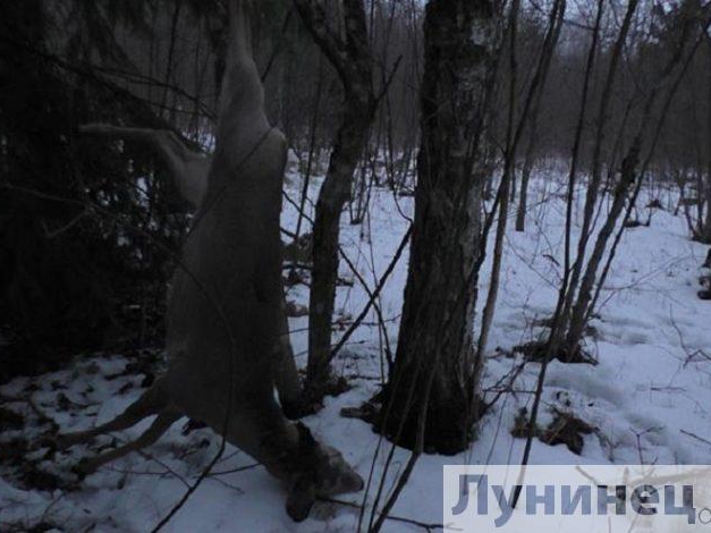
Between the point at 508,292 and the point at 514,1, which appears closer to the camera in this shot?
the point at 514,1

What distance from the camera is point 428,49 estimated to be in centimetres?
284

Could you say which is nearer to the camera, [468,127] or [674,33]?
[468,127]

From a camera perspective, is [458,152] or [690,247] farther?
[690,247]

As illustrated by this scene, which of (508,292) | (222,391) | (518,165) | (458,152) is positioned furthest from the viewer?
(518,165)

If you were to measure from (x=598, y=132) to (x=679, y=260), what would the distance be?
27.5 feet

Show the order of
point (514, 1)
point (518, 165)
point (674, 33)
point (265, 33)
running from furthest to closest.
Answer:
point (518, 165)
point (674, 33)
point (265, 33)
point (514, 1)

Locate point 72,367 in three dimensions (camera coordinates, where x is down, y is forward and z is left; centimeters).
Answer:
(67, 391, 189)

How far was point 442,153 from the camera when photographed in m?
2.83

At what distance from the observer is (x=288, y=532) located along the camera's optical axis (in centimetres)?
248

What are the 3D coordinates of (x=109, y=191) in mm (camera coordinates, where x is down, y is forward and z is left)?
(-496, 3871, 1620)

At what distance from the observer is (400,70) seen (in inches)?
405

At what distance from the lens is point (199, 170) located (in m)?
2.44

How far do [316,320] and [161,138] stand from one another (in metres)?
1.40

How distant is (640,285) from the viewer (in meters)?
8.30

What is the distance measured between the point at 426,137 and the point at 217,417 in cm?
155

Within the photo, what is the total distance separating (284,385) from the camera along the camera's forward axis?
2848mm

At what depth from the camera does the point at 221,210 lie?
7.03 feet

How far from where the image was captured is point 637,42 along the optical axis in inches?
234

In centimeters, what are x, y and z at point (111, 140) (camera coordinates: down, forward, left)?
(-83, 384, 159)

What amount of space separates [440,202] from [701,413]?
2.57 m

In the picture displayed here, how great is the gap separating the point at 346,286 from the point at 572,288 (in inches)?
111

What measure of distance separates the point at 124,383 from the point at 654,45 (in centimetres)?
578
